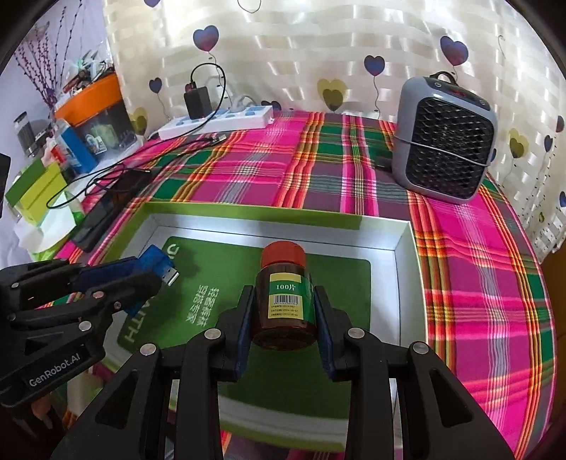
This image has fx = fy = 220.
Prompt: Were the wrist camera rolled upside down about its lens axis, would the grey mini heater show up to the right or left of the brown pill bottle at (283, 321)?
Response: Left.

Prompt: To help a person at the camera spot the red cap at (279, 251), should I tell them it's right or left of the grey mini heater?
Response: Left.

